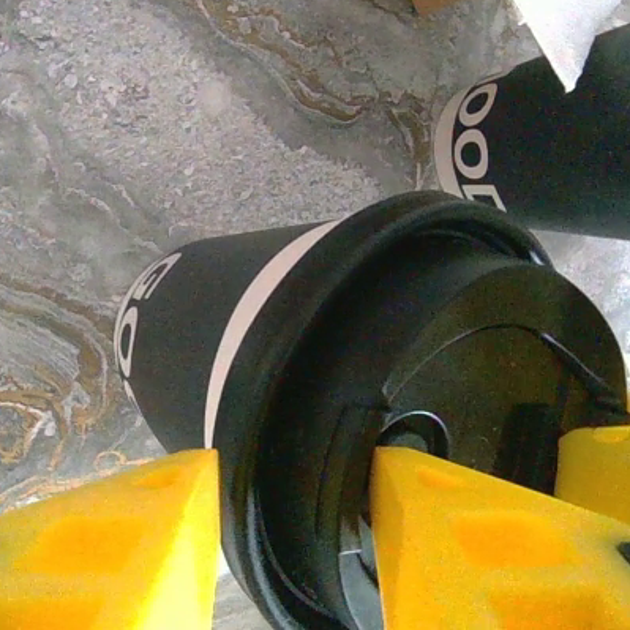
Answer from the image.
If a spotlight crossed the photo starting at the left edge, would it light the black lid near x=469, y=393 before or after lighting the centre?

After

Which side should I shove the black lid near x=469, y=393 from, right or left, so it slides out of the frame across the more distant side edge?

Right

